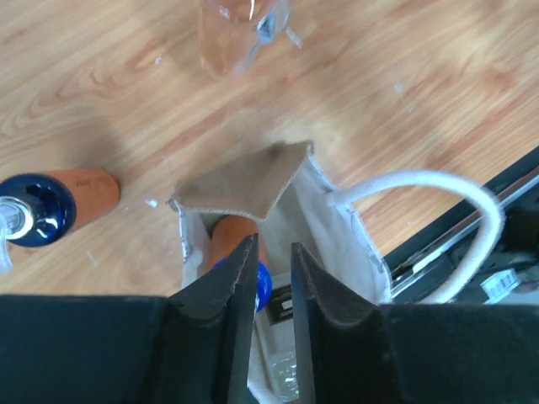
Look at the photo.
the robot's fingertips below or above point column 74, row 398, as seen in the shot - Above.
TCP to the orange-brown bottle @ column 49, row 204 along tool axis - 6 centimetres.
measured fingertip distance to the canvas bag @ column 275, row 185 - 12 centimetres.
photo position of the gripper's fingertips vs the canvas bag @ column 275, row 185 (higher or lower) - Lower.
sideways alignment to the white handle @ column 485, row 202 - Right 13 centimetres.
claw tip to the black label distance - 21 centimetres.
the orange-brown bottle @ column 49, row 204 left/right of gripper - Left.
